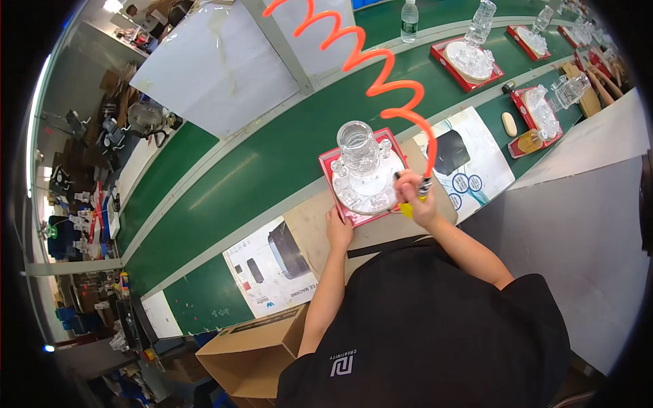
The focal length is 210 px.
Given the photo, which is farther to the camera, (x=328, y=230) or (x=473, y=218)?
(x=473, y=218)

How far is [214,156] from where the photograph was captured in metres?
0.777

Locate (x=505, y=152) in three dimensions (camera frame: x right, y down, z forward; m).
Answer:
(0.600, -0.177, 0.539)

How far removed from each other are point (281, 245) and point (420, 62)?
0.881m

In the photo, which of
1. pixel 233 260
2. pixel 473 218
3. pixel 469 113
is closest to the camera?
pixel 469 113

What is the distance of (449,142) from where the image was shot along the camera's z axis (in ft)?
1.924

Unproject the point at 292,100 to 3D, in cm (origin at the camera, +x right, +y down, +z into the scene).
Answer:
(-15.6, -38.3, 71.0)

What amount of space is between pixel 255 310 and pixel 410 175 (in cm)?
72.2

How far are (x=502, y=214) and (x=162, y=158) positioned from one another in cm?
158.3

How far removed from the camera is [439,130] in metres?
0.593

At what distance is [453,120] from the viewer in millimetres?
587

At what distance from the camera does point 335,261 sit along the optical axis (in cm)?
50.1

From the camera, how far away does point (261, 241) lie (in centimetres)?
69.6

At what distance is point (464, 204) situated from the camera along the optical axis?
1.860 feet

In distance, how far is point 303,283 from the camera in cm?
66.0

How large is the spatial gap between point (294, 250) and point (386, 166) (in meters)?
0.393

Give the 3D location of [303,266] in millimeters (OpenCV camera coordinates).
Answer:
(-102, 210, 664)

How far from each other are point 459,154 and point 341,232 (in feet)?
1.476

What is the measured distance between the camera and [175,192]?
818 mm

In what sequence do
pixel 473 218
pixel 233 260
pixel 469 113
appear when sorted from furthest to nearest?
pixel 473 218 → pixel 233 260 → pixel 469 113

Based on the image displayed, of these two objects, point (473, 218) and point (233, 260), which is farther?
point (473, 218)

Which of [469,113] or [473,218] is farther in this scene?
[473,218]

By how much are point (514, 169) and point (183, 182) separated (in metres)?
1.377
